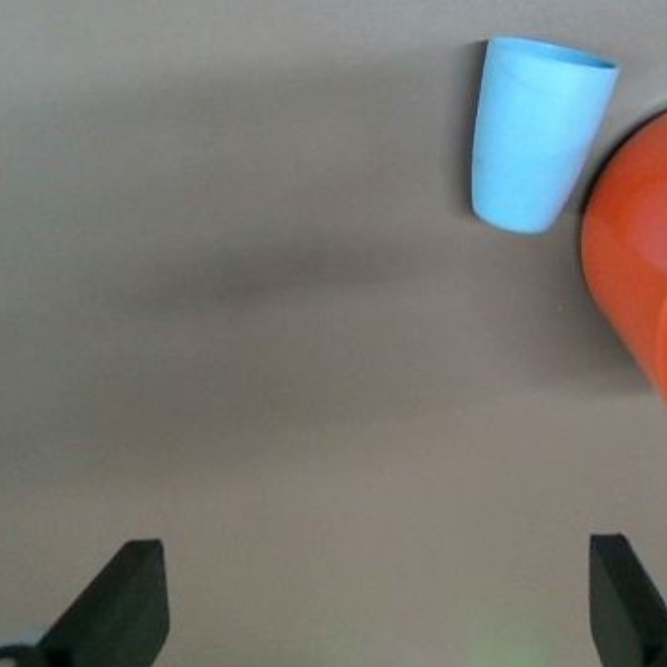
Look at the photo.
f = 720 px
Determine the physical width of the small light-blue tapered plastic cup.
70 millimeters
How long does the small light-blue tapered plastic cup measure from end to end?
118 millimeters
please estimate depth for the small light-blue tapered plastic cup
400 millimeters
